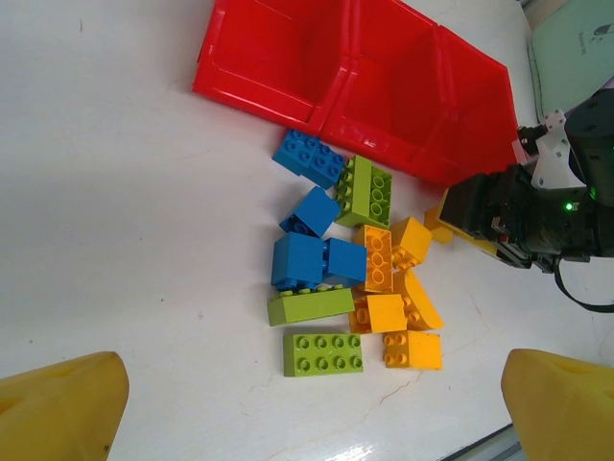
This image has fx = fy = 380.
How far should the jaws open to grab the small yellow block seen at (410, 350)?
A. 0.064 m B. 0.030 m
B.
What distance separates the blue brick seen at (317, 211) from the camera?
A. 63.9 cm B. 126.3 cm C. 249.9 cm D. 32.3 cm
D.
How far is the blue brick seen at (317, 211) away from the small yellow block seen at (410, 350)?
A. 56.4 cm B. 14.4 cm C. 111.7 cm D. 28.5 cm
B.
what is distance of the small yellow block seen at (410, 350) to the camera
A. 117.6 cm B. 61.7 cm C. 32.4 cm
C.
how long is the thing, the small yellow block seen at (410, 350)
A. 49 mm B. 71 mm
A.
